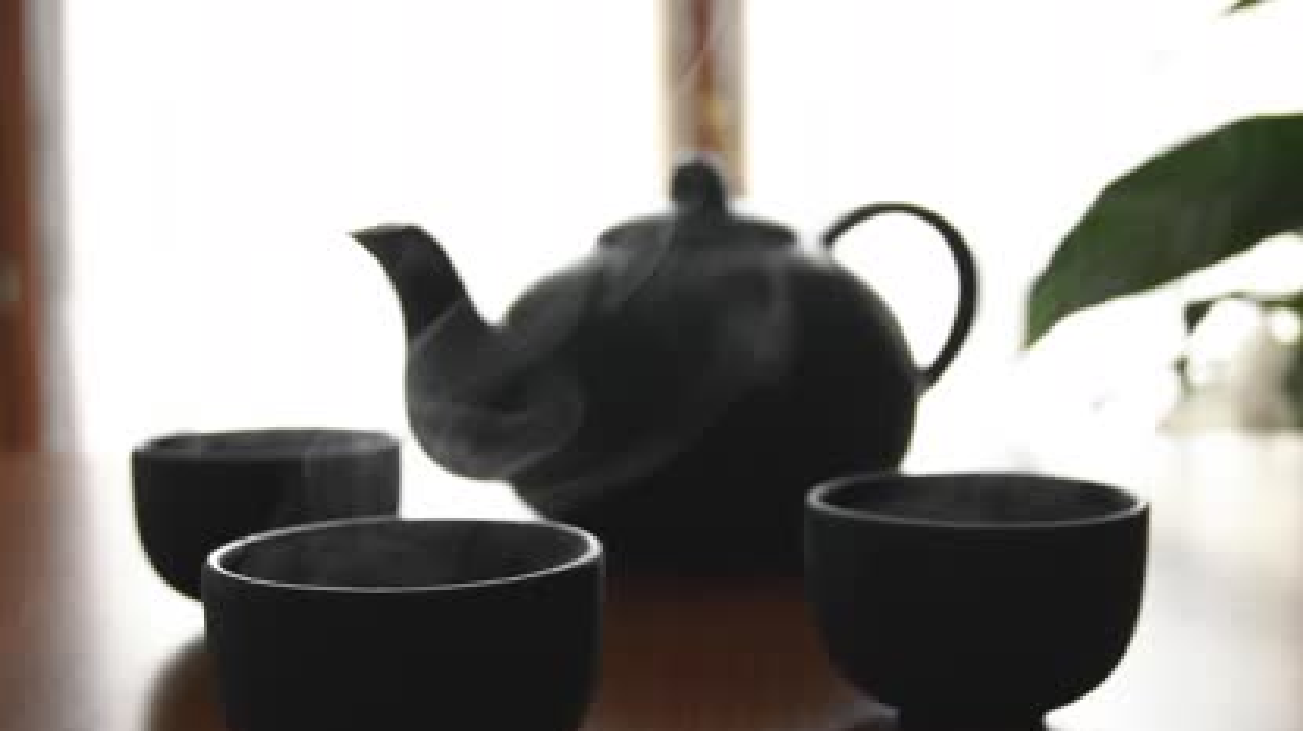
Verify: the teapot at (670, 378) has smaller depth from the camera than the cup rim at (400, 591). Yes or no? No.
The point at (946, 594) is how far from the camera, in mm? 575 millimeters.
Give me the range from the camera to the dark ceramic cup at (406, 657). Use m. 0.508 meters.
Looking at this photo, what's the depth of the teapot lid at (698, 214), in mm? 807 millimeters.
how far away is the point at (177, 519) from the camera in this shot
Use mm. 703 millimeters.
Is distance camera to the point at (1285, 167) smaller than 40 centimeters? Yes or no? No.
